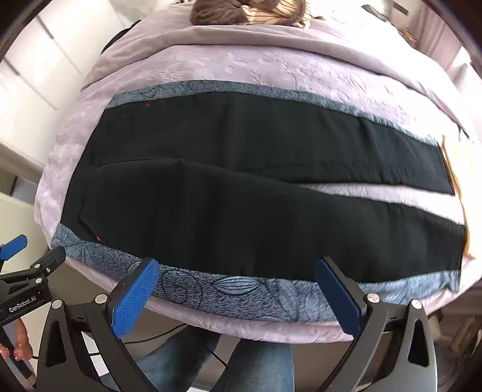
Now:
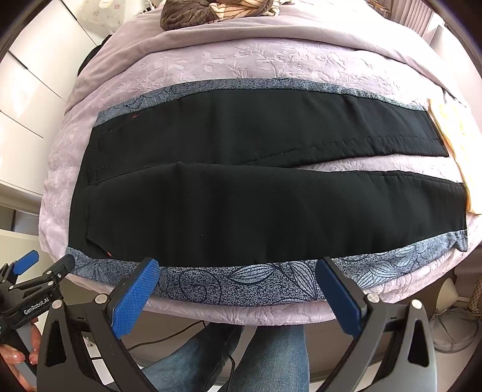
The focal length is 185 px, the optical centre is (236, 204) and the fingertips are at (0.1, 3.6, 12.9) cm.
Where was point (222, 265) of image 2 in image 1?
[207, 270]
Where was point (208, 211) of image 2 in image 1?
[203, 214]
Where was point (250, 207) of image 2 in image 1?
[245, 217]
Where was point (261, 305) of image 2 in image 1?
[240, 317]
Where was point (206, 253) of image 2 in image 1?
[194, 256]
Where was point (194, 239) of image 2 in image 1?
[184, 240]
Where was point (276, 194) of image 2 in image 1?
[274, 208]
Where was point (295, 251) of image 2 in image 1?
[284, 269]
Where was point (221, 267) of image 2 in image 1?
[206, 273]
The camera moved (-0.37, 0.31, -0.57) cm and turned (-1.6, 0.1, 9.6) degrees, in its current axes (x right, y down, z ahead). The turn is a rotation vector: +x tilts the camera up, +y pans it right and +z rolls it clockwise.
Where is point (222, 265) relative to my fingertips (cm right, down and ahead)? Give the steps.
Same point in image 1: (207, 270)
Lens distortion: small
With the camera's turn undone = (207, 270) rotated by (1.6, -0.1, -9.6) degrees = (218, 268)
Disparity in x = 218 − 222 = -4 px, too small to triangulate
Depth ≈ 18.9 cm
Right of the camera ≈ -1.5 cm
Down from the camera ≈ 6.4 cm
Offset = (right, down, depth) − fingertips = (-1.5, 6.4, 18.9) − (0.1, 3.6, 12.9) = (-1.6, 2.8, 6.0) cm
Would closing now pinch that exact spot? no
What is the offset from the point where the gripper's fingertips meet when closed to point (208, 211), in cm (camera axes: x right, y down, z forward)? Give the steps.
Same point in image 1: (203, 214)
Lens distortion: small
With the camera's turn undone = (203, 214) rotated by (1.6, -0.1, -9.6) degrees = (204, 214)
Disparity in x = 204 − 208 = -4 px, too small to triangulate
Depth ≈ 19.0 cm
Right of the camera = (x − centre x) × depth / focal length = (208 − 236) × 19.0 / 185 = -2.9 cm
Down from the camera = (y − centre y) × depth / focal length = (211 − 204) × 19.0 / 185 = 0.7 cm
Offset = (right, down, depth) − fingertips = (-2.9, 0.7, 19.0) − (0.1, 3.6, 12.9) = (-3.0, -2.9, 6.1) cm
Would closing now pinch that exact spot? no
